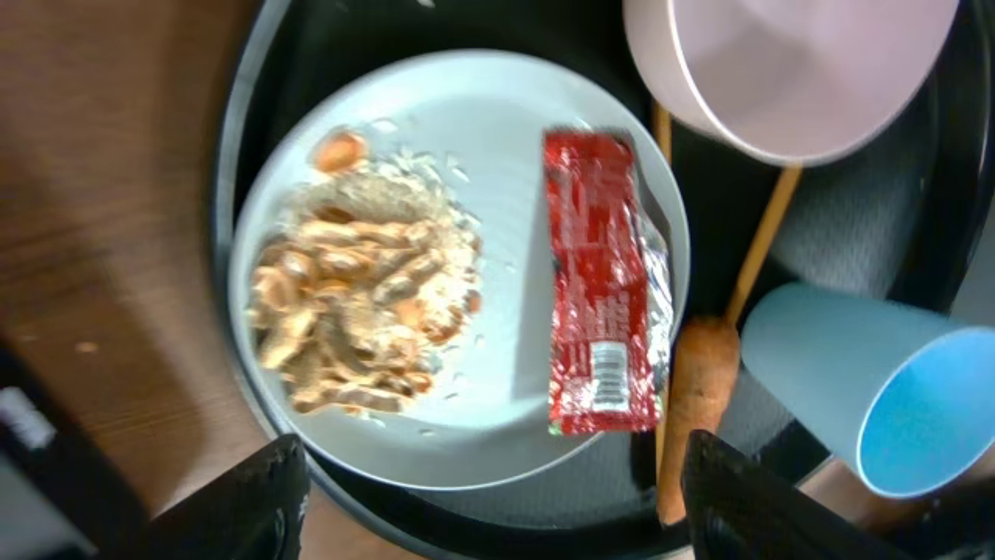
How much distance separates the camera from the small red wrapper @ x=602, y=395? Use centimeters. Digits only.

23.5

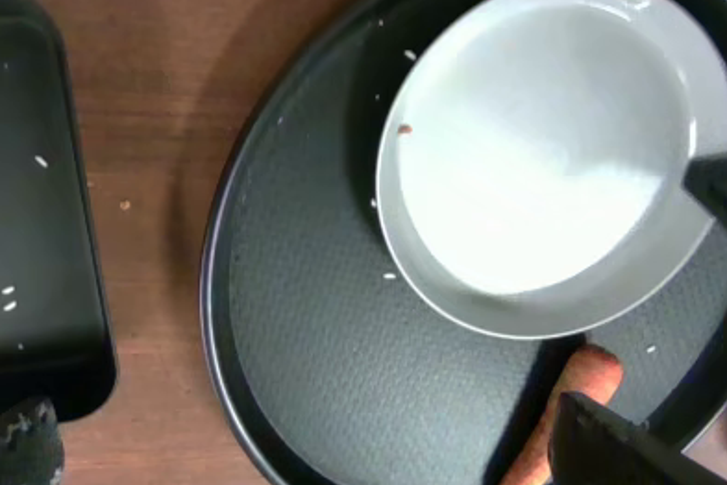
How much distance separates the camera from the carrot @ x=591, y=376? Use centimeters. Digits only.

35.0

